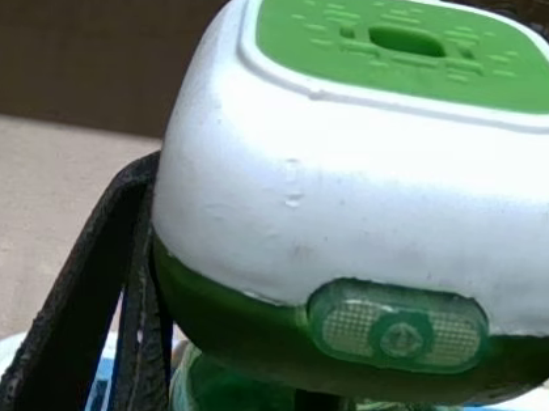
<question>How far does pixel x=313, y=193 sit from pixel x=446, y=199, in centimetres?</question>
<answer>They're about 1 centimetre apart.</answer>
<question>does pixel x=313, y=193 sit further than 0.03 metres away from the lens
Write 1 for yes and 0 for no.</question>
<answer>1</answer>
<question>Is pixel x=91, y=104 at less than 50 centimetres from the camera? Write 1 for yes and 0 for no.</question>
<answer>1</answer>
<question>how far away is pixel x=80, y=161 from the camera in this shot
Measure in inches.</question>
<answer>Around 9 inches.</answer>
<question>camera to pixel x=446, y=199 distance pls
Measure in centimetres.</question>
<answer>Its depth is about 6 centimetres.</answer>
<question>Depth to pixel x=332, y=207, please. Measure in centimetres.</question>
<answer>Maybe 6 centimetres.</answer>
